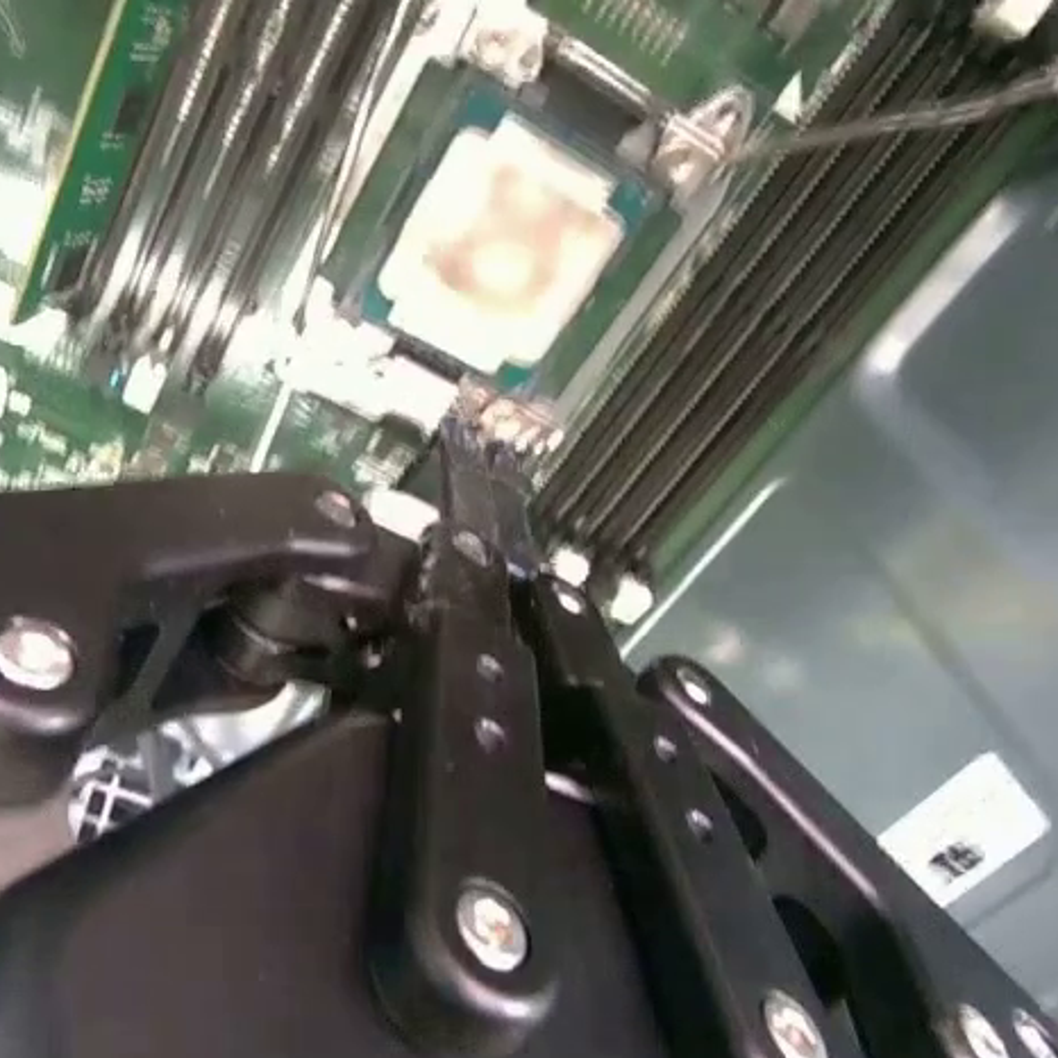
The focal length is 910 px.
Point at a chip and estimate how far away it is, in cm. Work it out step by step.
Location: (496, 239)
Endpoints: (442, 346), (561, 153)
Apparent span = sqrt((561 - 442)^2 + (346 - 153)^2) = 227 px
Real span: about 4.8 cm
Depth = focal length * real span / apparent span = 910 * 4.8 / 227 = 19.2 cm
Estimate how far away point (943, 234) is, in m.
0.20
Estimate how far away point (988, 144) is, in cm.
19.0
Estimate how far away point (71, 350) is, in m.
0.21
